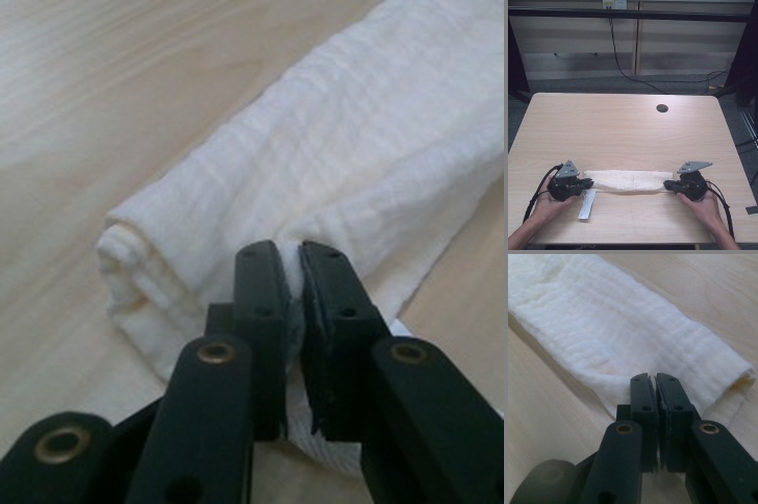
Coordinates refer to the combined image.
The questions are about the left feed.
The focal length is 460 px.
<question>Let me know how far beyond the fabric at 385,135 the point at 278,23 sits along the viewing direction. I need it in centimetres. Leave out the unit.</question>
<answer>4.2</answer>
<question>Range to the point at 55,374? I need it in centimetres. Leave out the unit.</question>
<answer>10.6</answer>
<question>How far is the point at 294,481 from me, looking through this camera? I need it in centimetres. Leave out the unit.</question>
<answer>9.0</answer>
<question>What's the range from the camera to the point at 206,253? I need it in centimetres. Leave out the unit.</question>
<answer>10.1</answer>
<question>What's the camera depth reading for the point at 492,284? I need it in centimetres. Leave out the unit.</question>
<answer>12.9</answer>
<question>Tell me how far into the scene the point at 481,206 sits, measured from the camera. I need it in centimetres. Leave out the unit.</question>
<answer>14.3</answer>
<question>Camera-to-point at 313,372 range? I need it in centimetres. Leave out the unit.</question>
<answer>8.3</answer>
